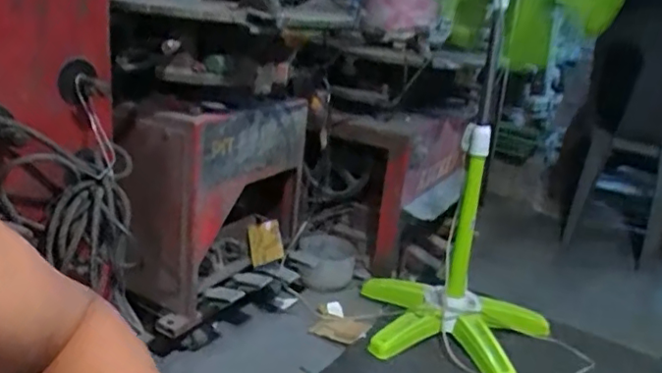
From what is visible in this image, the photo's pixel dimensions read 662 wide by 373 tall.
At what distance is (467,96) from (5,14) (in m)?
1.385

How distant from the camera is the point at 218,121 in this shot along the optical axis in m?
1.136

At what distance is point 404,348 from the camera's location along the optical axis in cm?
129.8

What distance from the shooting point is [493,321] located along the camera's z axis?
4.712 feet

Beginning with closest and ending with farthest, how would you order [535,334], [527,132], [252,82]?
[252,82]
[535,334]
[527,132]

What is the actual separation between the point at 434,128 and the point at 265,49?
0.778 metres

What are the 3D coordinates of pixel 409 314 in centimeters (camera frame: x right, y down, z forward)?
(18.1, 29.8, 138.1)

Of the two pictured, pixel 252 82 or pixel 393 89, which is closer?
pixel 252 82

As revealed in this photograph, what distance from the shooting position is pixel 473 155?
1297mm

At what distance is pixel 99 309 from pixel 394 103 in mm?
1268

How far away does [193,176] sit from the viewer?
3.543 feet

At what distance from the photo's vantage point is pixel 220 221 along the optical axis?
1.217m

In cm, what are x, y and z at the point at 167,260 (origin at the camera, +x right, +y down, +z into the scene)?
(-32.6, 14.8, 118.4)

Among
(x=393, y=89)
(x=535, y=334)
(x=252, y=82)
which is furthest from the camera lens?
(x=393, y=89)

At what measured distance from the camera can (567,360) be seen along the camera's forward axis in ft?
4.451

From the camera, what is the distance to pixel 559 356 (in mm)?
1373

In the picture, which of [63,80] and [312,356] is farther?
[312,356]

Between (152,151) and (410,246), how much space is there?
2.838ft

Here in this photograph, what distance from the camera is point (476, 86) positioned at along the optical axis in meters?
1.790

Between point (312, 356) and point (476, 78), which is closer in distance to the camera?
point (312, 356)

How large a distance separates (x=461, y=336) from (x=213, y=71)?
801mm

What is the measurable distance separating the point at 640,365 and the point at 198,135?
1062 millimetres

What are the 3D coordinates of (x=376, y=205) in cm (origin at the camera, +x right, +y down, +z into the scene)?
(13.3, 5.6, 173.0)
